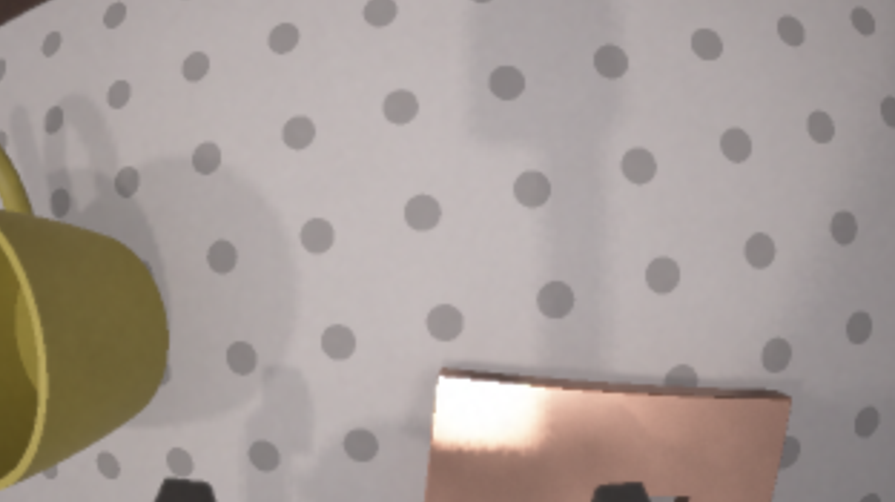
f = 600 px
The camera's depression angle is 85°.
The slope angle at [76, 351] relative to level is 88°.
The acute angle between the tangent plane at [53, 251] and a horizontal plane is 87°.
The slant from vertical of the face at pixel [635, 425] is 90°.
